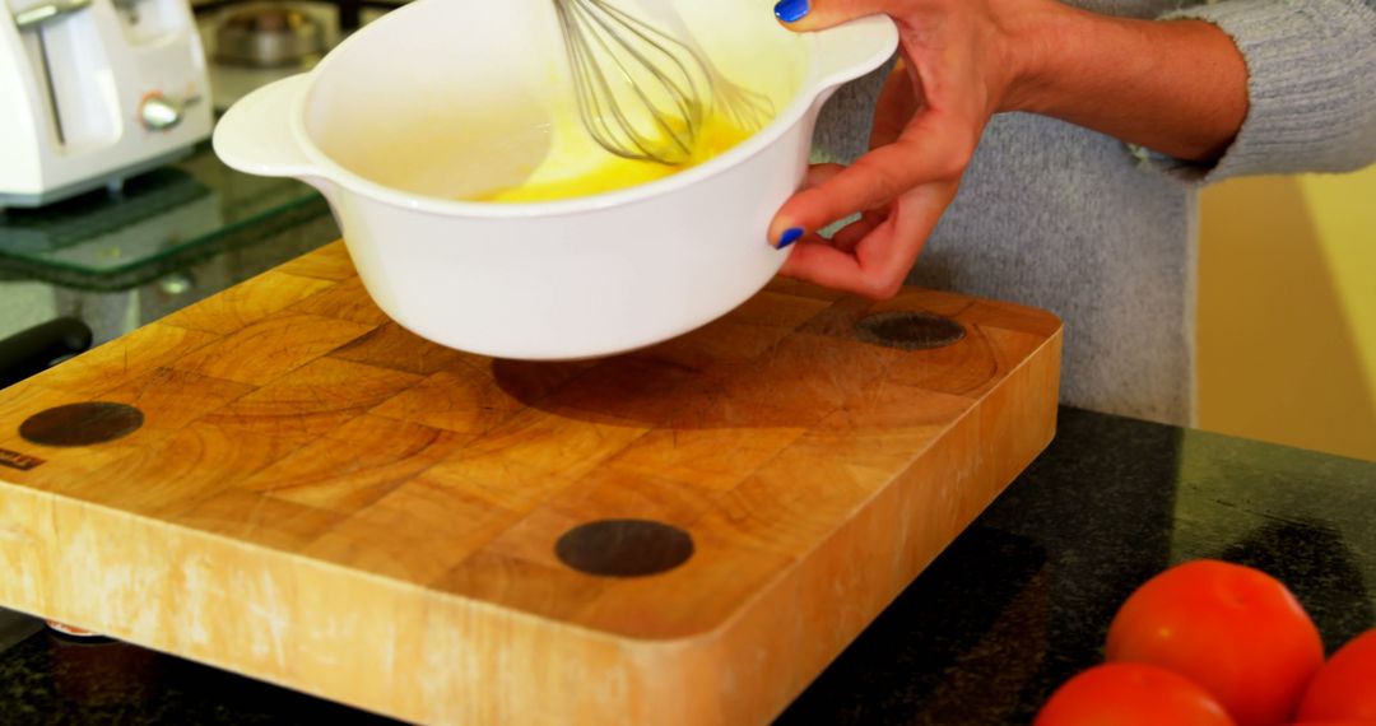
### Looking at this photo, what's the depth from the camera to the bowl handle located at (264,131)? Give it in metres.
0.934 metres

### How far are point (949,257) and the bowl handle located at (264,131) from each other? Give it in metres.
0.406 metres

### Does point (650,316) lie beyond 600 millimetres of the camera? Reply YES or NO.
YES

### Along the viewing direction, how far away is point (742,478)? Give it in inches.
35.5 inches

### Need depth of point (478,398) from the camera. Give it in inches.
38.1 inches

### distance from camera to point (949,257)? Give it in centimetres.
122.1 centimetres

